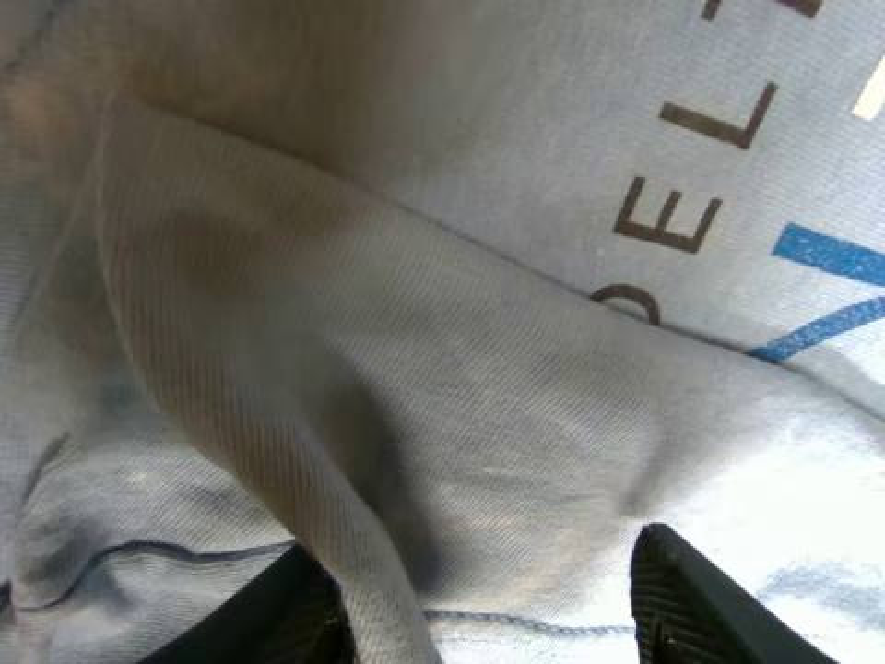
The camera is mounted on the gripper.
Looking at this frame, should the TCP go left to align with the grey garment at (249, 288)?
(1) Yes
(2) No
1
